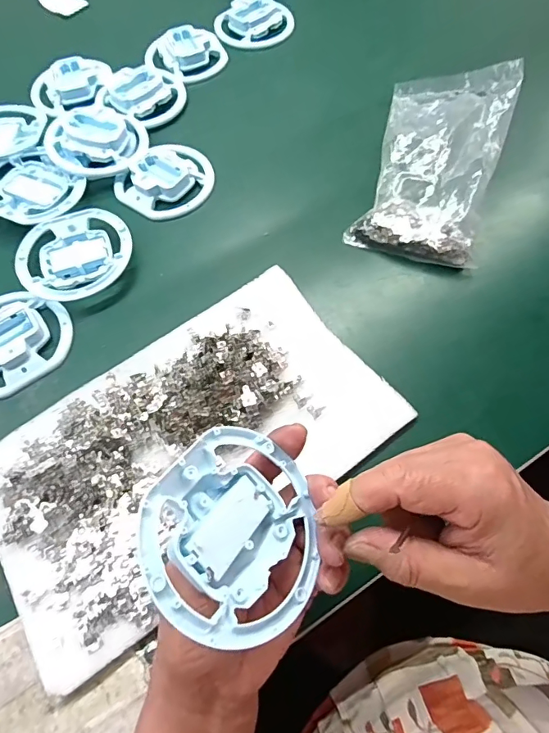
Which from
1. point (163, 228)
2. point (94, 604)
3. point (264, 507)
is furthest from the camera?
point (163, 228)

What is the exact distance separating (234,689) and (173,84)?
0.618 metres

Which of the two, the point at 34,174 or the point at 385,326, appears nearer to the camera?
the point at 385,326

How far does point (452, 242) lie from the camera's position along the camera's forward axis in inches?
17.20

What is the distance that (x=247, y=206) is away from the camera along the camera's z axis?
48.4cm

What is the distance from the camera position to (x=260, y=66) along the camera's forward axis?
595 mm

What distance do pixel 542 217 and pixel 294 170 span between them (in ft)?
0.869

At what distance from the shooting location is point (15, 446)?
37.4 centimetres

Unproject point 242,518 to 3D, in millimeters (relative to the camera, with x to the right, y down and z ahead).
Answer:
(-18, 83, 256)

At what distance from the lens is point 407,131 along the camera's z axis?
1.525ft

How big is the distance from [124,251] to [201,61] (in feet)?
1.063

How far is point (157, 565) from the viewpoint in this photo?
213mm

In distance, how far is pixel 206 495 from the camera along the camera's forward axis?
0.839 ft

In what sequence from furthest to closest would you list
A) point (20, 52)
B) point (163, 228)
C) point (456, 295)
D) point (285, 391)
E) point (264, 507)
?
1. point (20, 52)
2. point (163, 228)
3. point (456, 295)
4. point (285, 391)
5. point (264, 507)

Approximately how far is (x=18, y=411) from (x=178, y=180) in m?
0.276

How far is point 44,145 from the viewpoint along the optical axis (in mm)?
505

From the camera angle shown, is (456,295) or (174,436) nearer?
(174,436)

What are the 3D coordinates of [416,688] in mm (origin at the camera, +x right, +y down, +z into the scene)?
(109, 245, 354)

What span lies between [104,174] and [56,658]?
44.6 centimetres

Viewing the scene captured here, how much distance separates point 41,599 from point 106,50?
2.186 ft

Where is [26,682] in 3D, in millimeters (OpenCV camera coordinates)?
(-161, 205, 310)

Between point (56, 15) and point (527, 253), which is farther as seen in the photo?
point (56, 15)

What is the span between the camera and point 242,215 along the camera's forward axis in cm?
47.8
